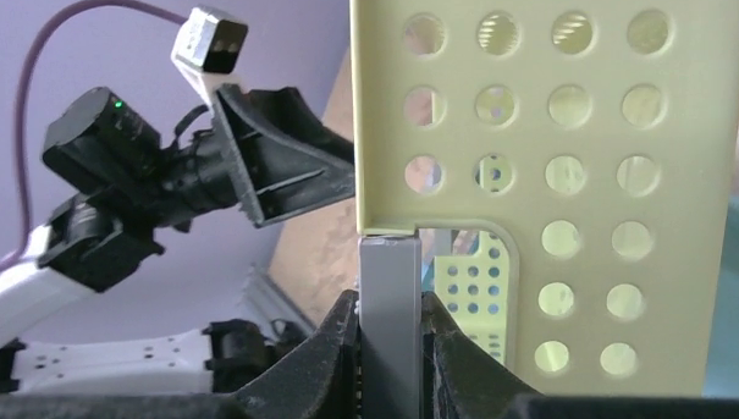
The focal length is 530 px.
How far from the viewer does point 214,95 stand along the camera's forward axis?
0.370 m

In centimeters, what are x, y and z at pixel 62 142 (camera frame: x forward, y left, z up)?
(38.5, 21.5, 4.7)

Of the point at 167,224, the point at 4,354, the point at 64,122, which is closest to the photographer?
the point at 64,122

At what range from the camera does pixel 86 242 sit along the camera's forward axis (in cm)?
44.0

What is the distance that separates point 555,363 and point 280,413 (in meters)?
0.101

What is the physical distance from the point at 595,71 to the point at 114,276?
452mm

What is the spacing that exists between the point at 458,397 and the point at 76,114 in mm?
407

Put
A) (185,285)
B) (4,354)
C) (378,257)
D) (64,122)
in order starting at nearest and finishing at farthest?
(378,257) → (64,122) → (4,354) → (185,285)

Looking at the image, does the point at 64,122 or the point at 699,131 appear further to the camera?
the point at 64,122

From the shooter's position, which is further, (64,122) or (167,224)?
(167,224)

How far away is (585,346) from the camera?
12.2cm

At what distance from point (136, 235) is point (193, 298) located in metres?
0.509

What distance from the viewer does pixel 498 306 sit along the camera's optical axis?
129 millimetres

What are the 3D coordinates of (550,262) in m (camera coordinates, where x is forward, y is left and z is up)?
(0.121, -0.042, -0.012)

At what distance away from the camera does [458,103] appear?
0.383 ft

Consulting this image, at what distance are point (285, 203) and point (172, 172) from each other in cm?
11.0

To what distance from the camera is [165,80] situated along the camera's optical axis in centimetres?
81.4

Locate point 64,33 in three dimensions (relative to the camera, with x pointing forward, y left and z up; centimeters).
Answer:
(74.1, 40.7, 23.4)

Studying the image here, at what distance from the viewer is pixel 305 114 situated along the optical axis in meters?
0.448

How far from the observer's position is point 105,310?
33.82 inches

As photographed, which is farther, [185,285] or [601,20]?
[185,285]

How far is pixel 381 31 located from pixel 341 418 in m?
0.080

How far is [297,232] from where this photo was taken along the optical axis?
863mm
